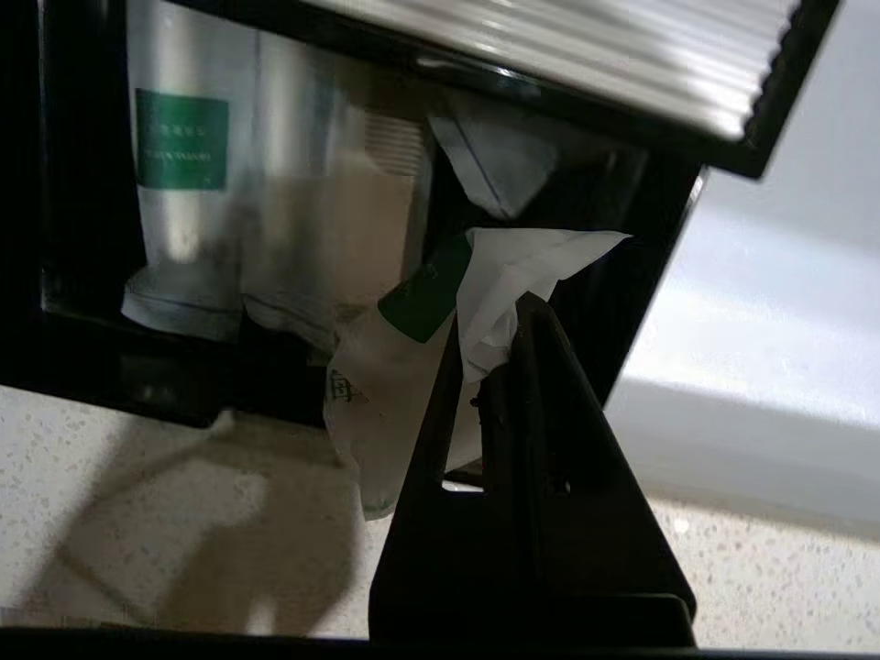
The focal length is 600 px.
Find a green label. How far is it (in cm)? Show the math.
Position in the image: (181, 122)
Edge pixels: (179, 188), (182, 96)
Span in the image = sqrt((182 - 179)^2 + (188 - 96)^2) = 92 px
Real span: about 2.6 cm
Depth = focal length * real span / span in the image = 600 * 2.6 / 92 = 17.0 cm
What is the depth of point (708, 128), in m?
0.142
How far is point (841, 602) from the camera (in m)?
0.308
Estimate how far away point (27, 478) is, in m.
0.257
